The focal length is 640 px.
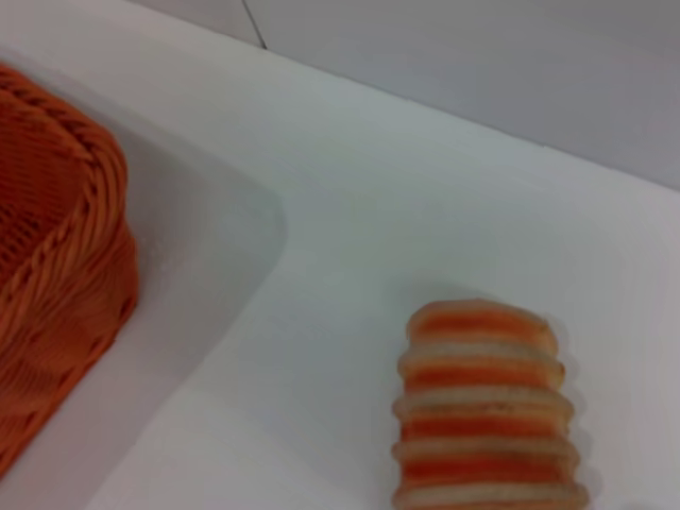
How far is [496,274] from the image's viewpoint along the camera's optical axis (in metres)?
0.329

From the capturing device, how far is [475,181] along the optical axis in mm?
357

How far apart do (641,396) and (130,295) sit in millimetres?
251

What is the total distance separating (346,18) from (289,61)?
7.7 centimetres

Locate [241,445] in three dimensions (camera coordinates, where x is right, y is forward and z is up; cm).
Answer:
(-5.1, 31.0, -9.1)

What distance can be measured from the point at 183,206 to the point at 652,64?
0.258 meters

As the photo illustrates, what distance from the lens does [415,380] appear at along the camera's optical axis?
0.879 ft

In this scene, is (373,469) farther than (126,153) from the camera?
No

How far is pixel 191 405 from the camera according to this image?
32.5 cm

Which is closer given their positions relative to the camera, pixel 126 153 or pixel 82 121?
pixel 82 121

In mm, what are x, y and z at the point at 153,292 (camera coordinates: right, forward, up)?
(-108, 360, -20)

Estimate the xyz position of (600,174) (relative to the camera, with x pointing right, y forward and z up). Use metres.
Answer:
(0.136, 0.347, 0.044)

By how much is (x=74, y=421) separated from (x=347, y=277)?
15.8 cm

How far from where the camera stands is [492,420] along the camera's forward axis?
246 millimetres

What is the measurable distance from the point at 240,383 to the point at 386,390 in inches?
2.92

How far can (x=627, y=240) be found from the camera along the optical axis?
12.79 inches

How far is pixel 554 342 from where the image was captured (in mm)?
285

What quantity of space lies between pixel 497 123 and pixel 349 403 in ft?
0.584

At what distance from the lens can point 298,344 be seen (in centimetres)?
32.9

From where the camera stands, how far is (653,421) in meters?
0.283
